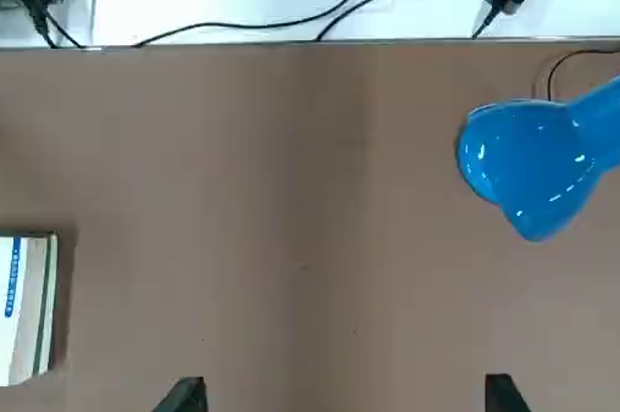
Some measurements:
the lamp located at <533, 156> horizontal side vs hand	Right.
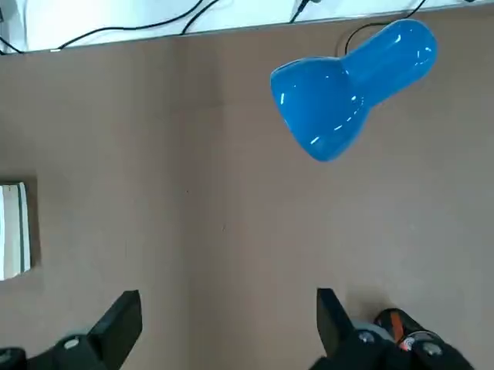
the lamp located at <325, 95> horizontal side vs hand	Right.
